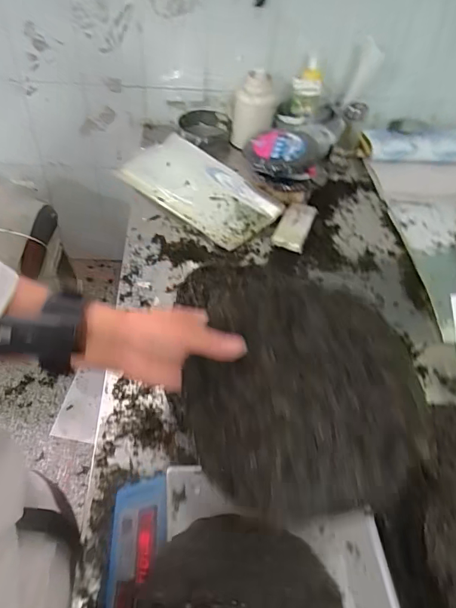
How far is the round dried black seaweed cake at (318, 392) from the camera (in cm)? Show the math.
Endpoints: (296, 275), (296, 521)
True size ~ 20.8 cm
Size in pixels = 521 - 275 = 246 px
Focal length ~ 410 px
Distance = focal length * true size / size in pixels = 410 * 20.8 / 246 = 34.7 cm
